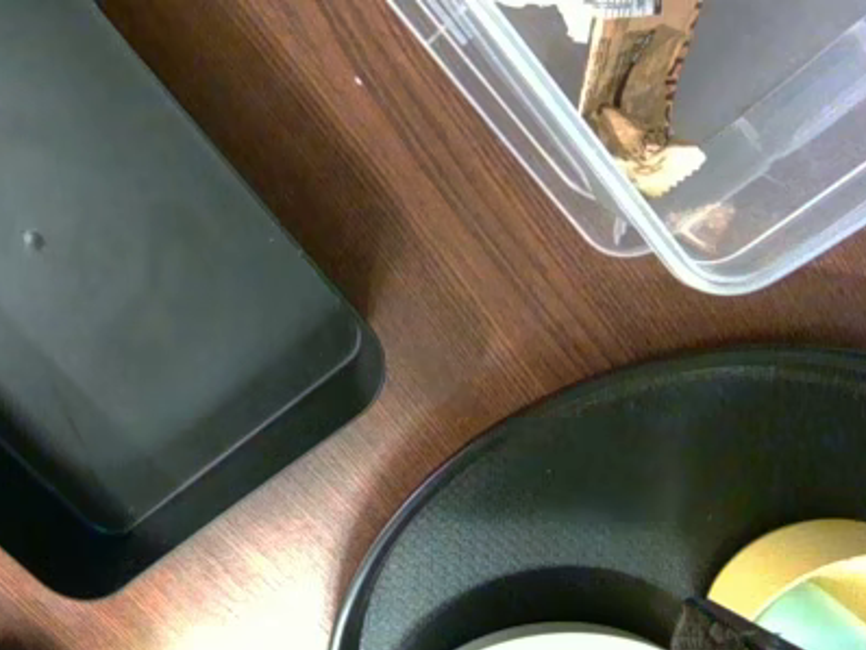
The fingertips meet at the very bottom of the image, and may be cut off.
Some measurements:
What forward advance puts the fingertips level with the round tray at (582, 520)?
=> The round tray at (582, 520): 0.201 m.
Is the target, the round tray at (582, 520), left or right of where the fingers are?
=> From what I can see, right.
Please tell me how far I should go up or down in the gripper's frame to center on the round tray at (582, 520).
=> Move 0.127 m down.
